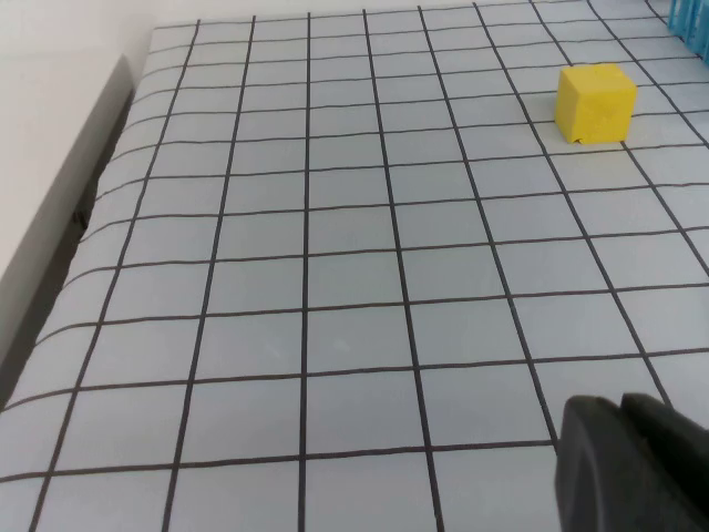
From where the picture was taken, the yellow cube is about 16.9 in away.
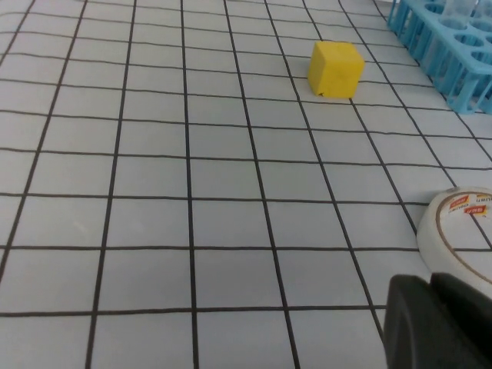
From where the picture was taken, the yellow cube is about 16.6 in away.
